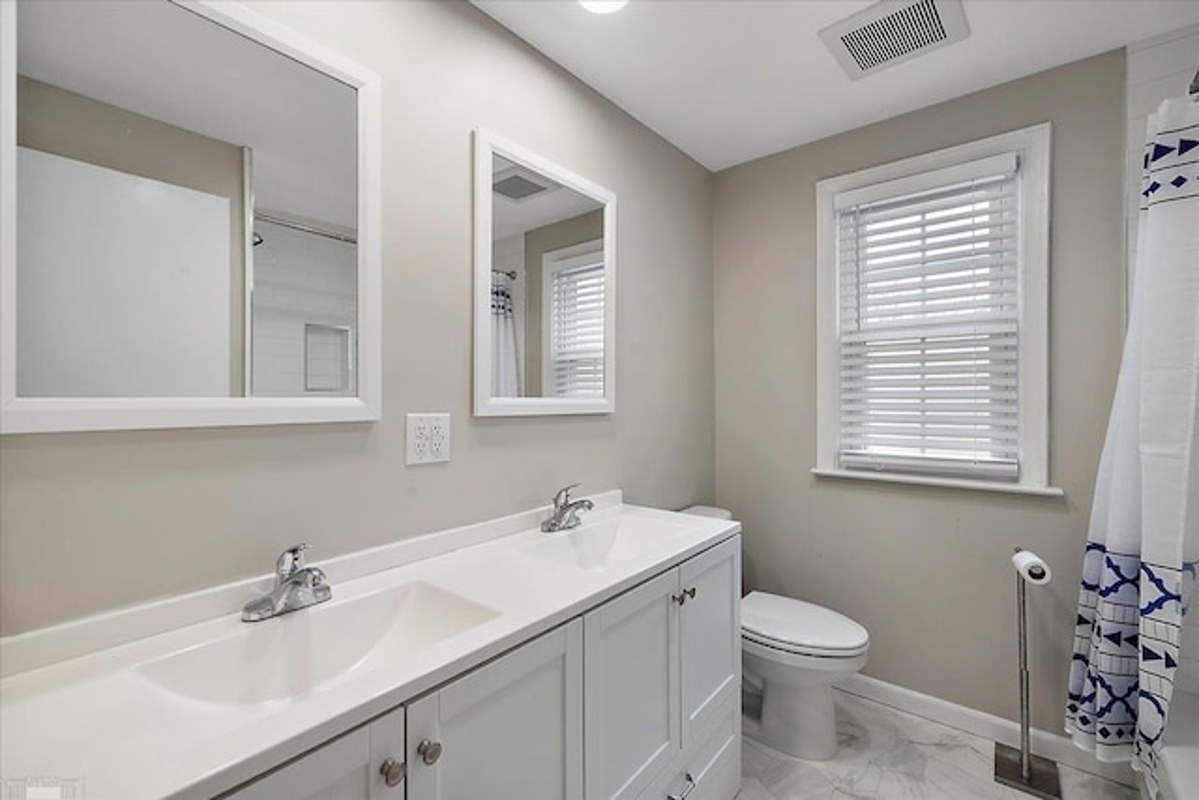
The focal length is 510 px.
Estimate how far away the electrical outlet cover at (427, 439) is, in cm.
137.9
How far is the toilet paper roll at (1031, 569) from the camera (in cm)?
164.8
